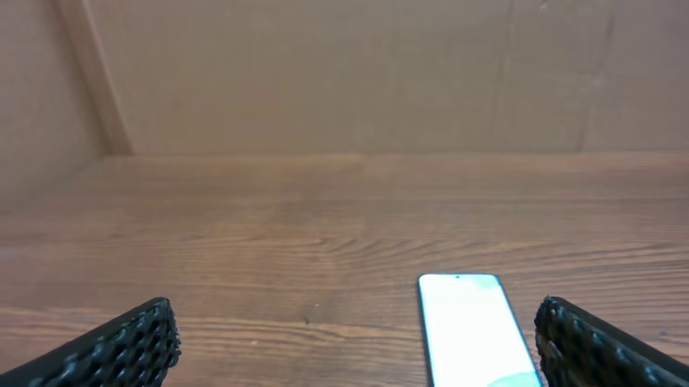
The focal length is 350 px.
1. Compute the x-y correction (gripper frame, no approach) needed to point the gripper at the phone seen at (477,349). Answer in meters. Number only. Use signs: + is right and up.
0.102, -0.152
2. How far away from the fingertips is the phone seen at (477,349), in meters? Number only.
0.217
